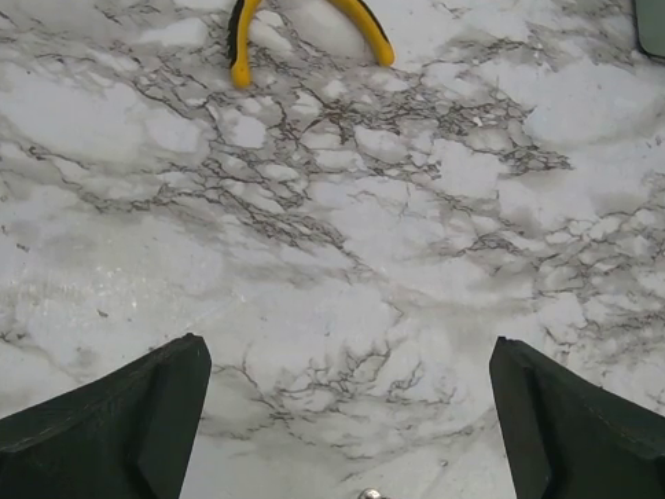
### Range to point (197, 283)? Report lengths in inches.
approx. 12.9 inches

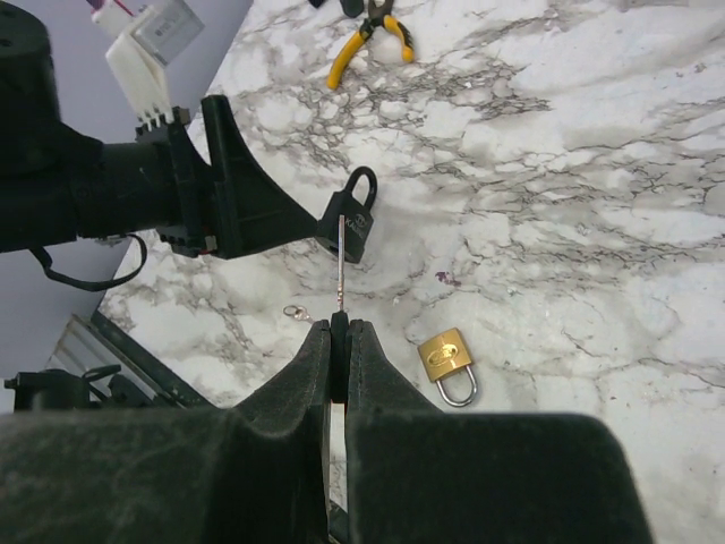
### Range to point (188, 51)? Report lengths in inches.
approx. 28.3 inches

